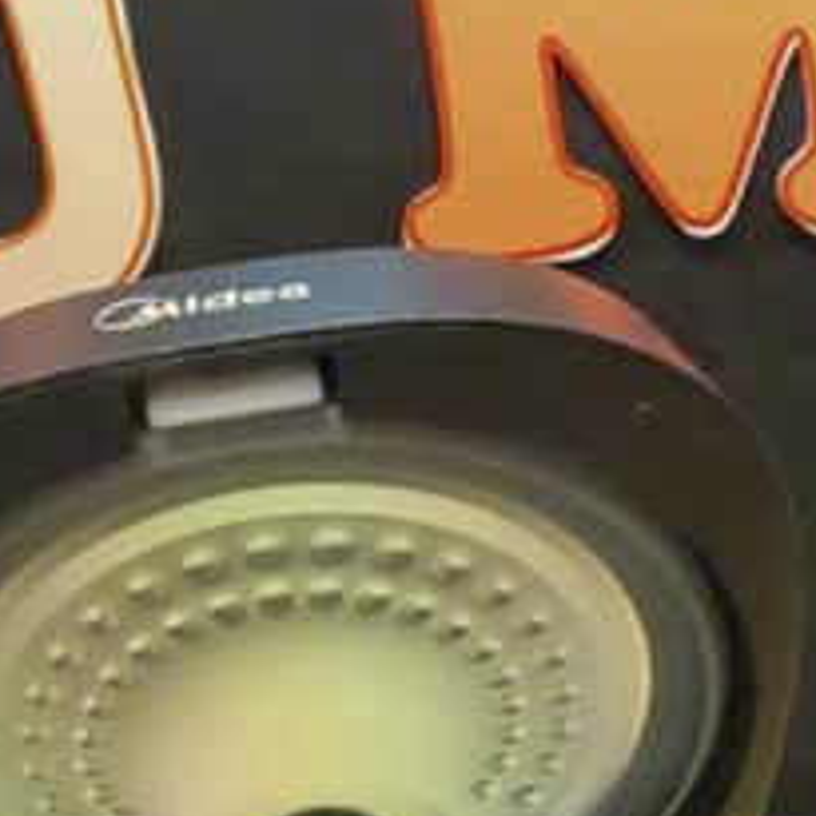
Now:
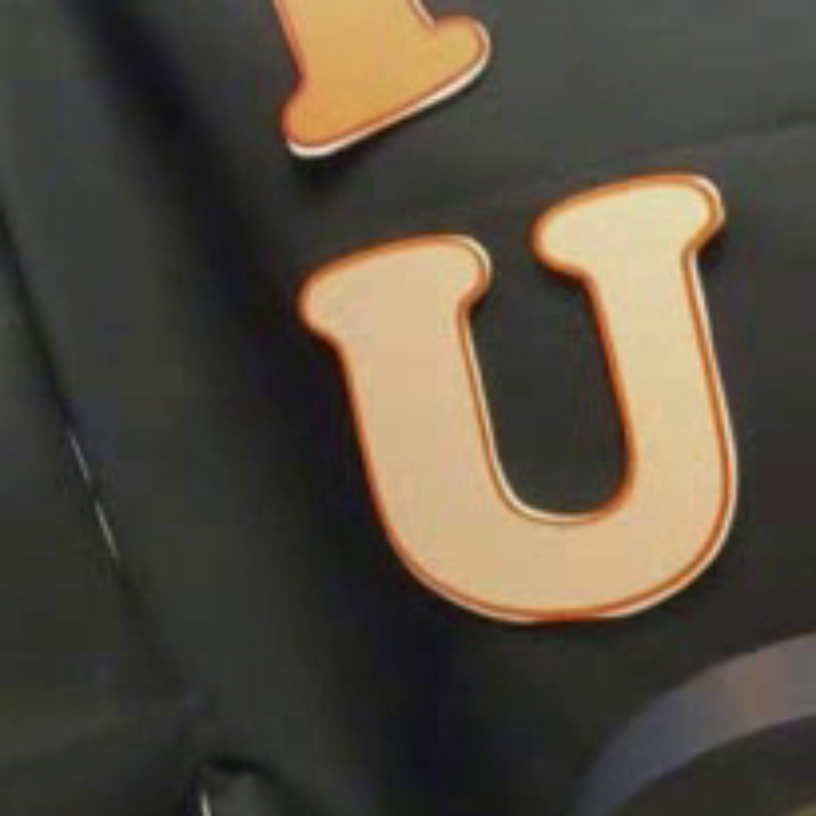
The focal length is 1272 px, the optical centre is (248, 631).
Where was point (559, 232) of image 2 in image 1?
out of view
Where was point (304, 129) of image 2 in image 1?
out of view
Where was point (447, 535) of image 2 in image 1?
out of view
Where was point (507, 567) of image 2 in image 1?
out of view
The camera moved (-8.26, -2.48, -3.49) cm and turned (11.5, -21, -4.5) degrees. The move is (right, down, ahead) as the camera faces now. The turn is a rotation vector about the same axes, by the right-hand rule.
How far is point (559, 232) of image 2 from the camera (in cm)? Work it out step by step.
Same point in image 1: out of view, so can't triangulate
Depth: about 81.9 cm
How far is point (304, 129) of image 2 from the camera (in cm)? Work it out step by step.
Same point in image 1: out of view, so can't triangulate
Depth: about 92.9 cm
